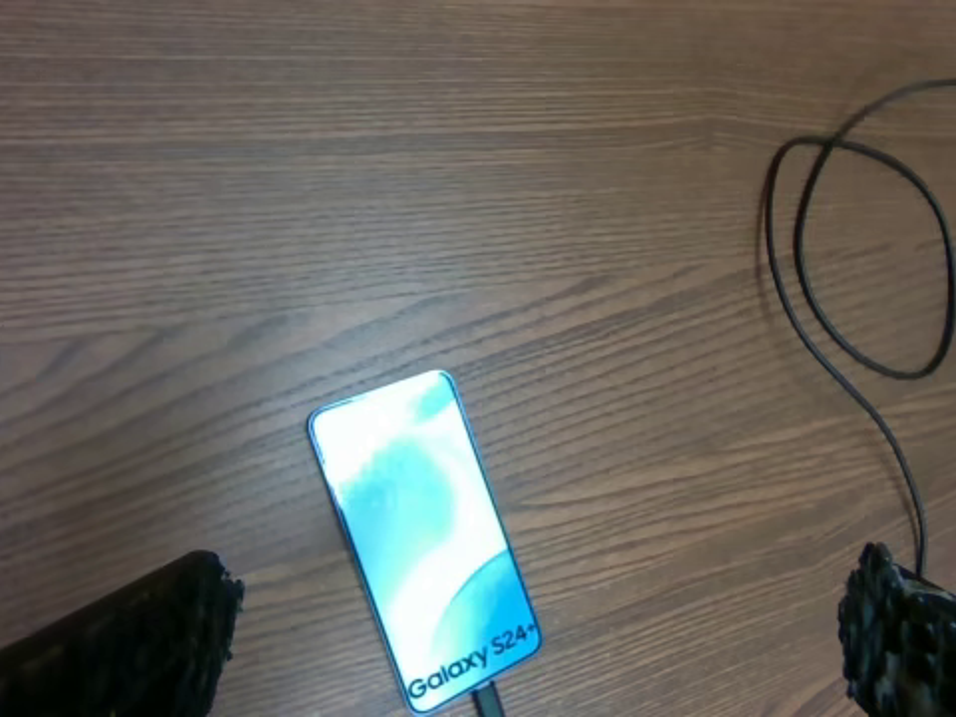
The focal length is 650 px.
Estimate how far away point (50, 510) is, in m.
0.27
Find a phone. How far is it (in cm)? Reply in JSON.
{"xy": [393, 439], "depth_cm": 32.4}
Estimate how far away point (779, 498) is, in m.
0.43
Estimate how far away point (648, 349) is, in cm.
40.3
